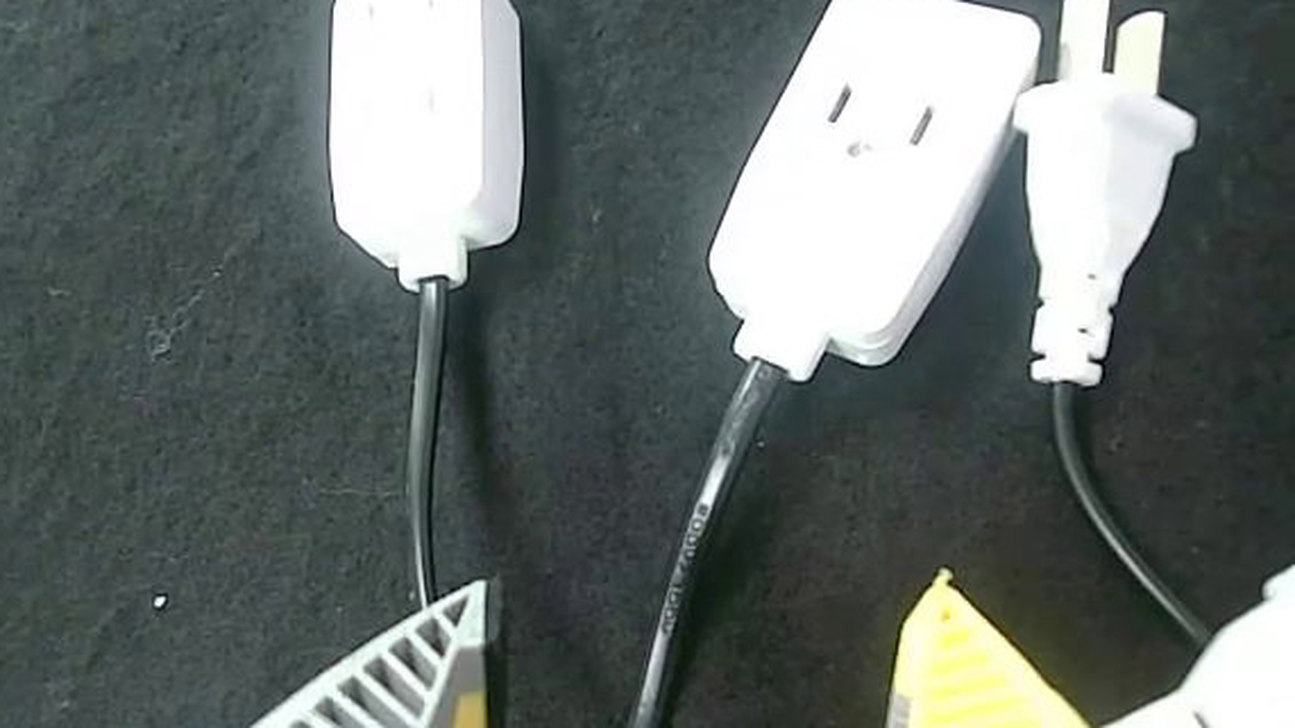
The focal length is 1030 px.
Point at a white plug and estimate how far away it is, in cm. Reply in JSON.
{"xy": [1105, 139], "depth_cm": 13.5}
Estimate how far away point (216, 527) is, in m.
0.184
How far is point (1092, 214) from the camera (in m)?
0.136
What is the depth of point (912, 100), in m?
0.143
